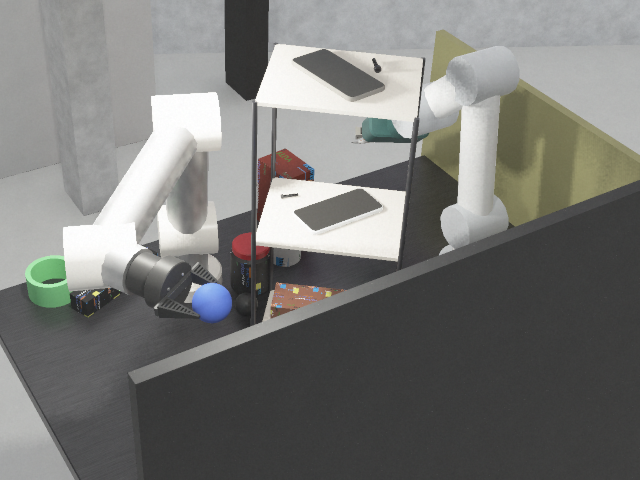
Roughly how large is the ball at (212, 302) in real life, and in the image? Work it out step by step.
Real span ~ 5.4 cm
Opposite edges: (212, 283), (212, 322)
Span in pixels = 322 - 283 = 39 px
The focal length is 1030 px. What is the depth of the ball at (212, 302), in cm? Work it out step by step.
Depth = focal length * real span / span in pixels = 1030 * 5.4 / 39 = 142.6 cm
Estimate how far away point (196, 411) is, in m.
1.164
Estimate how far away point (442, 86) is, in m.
1.819
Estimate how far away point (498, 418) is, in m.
1.558
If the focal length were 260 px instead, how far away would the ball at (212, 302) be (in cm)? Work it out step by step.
Depth = focal length * real span / span in pixels = 260 * 5.4 / 39 = 36.0 cm
